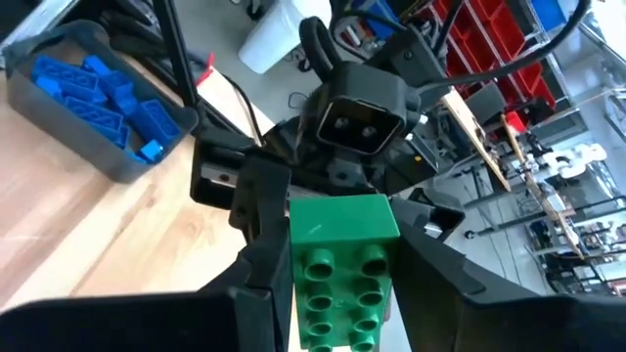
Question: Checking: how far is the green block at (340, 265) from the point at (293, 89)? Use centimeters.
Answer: 252.3

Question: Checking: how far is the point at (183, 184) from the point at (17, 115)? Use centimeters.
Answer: 21.9

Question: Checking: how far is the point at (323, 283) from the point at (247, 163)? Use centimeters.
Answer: 10.5

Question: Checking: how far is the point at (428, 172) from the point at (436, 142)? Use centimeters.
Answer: 142.0

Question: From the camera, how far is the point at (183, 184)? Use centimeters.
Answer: 51.7

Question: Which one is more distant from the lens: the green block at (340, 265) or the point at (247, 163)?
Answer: point at (247, 163)

